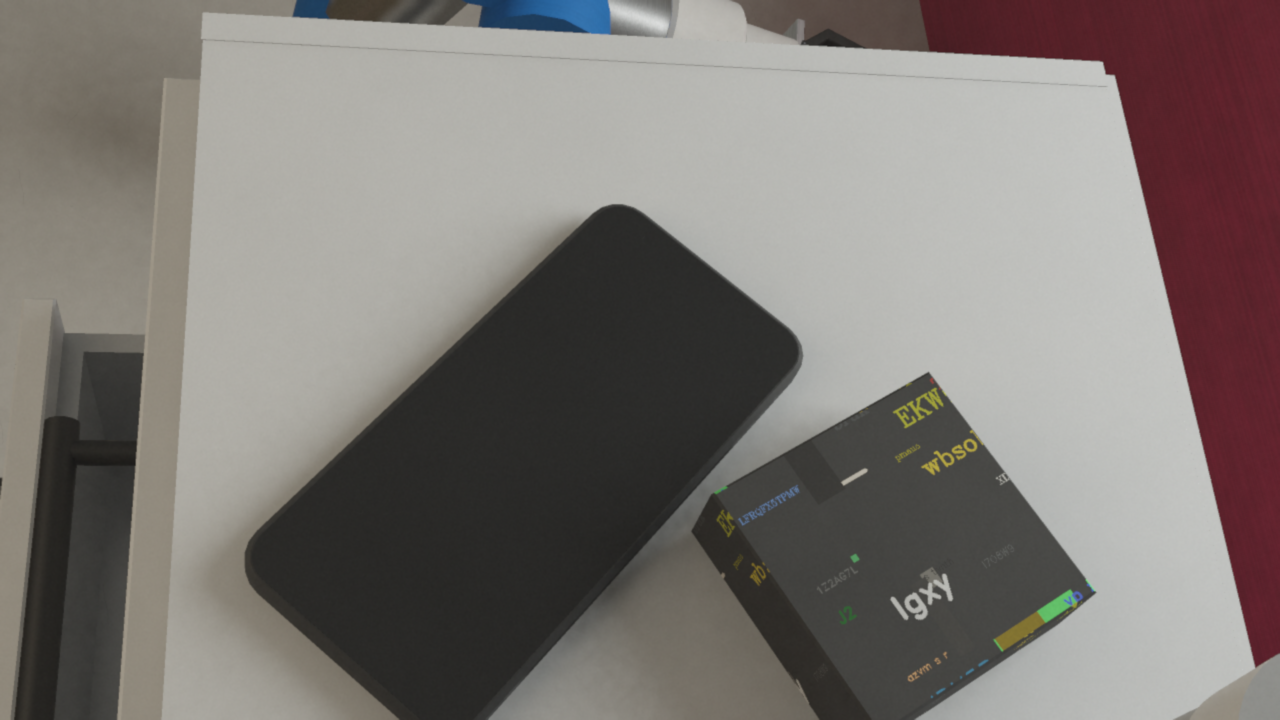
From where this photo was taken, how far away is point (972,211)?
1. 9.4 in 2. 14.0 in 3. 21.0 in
3.
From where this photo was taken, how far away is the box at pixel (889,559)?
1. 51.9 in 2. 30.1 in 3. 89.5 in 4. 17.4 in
4.
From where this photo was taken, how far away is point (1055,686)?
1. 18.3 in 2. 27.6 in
1.
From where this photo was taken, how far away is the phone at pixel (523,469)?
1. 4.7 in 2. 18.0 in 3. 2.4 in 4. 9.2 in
2.
